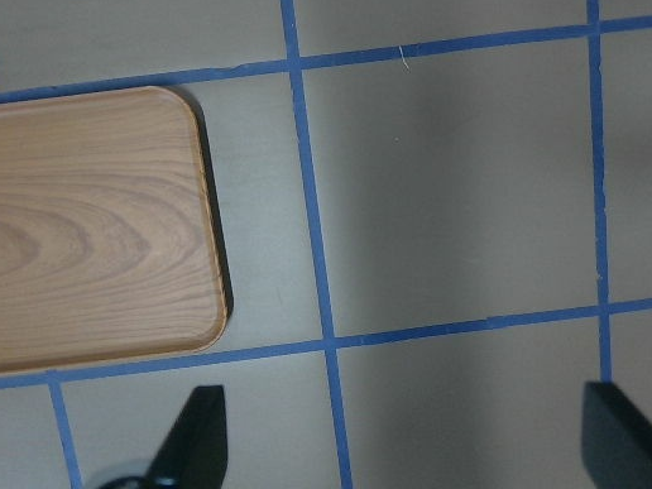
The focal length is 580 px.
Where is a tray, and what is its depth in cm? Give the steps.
Pixel: (75, 236)
Endpoints: (59, 97), (91, 362)
Size in pixels = sqrt((91 - 59)^2 + (362 - 97)^2) = 267 px
Physical size: about 22.5 cm
Depth = focal length * physical size / size in pixels = 580 * 22.5 / 267 = 48.9 cm
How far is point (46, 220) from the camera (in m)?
0.480
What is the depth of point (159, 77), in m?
0.465
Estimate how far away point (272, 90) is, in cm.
46.9
